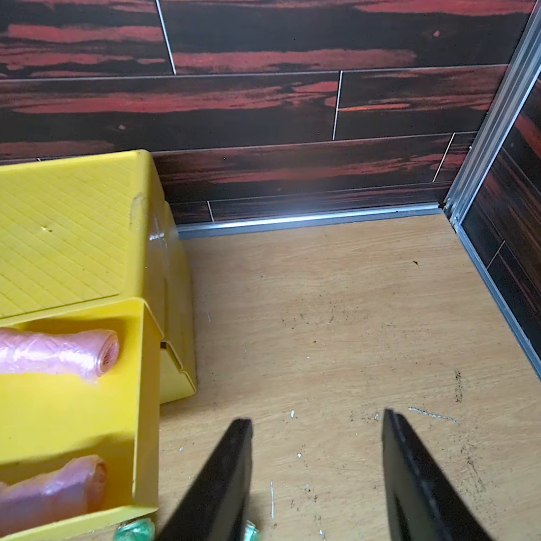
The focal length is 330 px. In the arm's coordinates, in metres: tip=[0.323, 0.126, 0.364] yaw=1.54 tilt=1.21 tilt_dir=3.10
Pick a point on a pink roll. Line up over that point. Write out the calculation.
Pink roll: pixel (9, 351)
Spot straight below the gripper: (298, 537)
Error right in the image ≈ -0.245 m
Error up in the image ≈ 0.095 m
Image right, in the arm's axes = (cos(yaw), sin(yaw)) = (cos(1.54), sin(1.54)) = (0.031, 1.000)
Image up, in the arm's axes = (-sin(yaw), cos(yaw)) = (-1.000, 0.031)
Move = error right × image right + error up × image up = -0.245 × (0.031, 1.000) + 0.095 × (-1.000, 0.031) = (-0.103, -0.242) m
Target = tip + move = (0.323, 0.126) + (-0.103, -0.242) = (0.220, -0.116) m
Length of the move = √((-0.103)² + (-0.242)²) = 0.263 m
Lined up before the move (within 0.02 m)? 0.263 ≥ 0.02, so no
